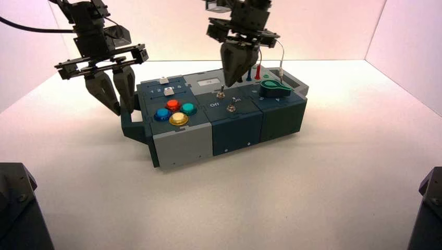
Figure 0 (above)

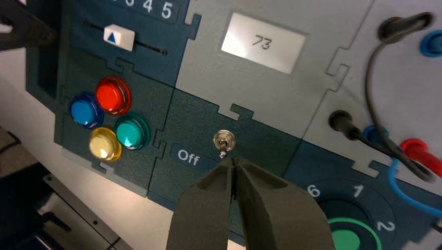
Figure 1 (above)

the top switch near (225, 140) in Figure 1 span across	2cm.
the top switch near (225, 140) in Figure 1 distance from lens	17cm.
